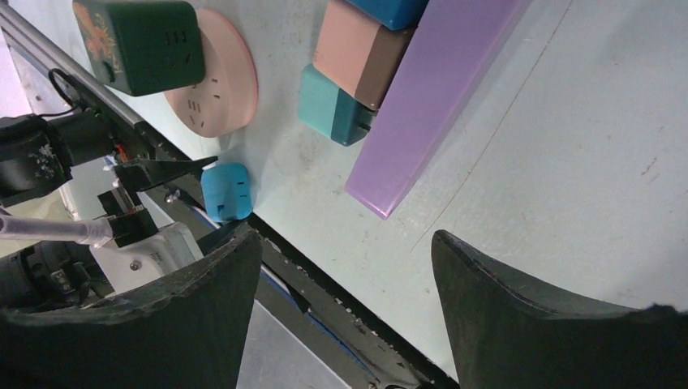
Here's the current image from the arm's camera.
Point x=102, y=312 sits 6.7 cm from the camera.
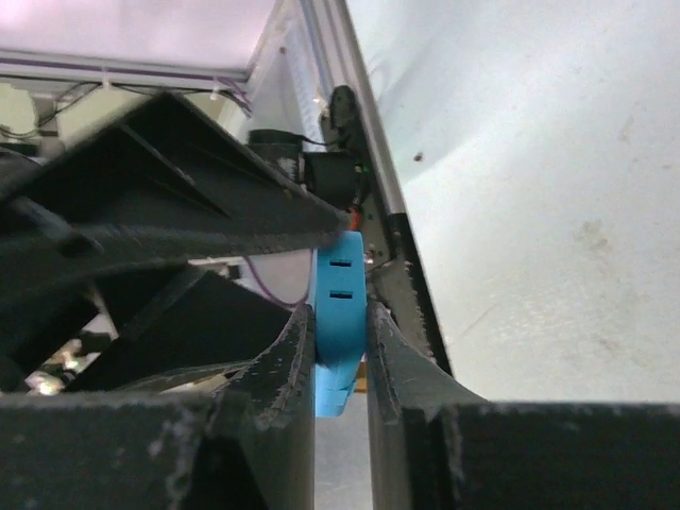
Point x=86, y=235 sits 12.5 cm from the camera.
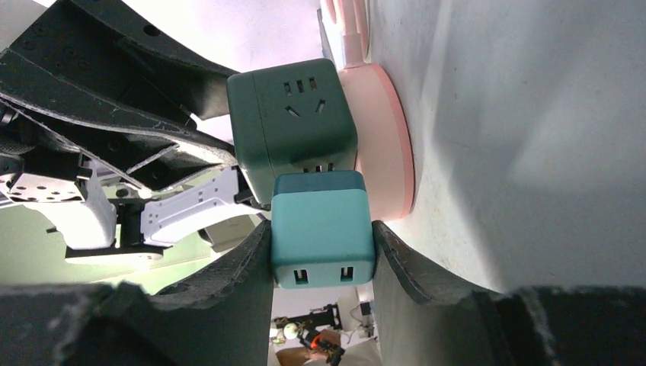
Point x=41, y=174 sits 26.5 cm from the camera.
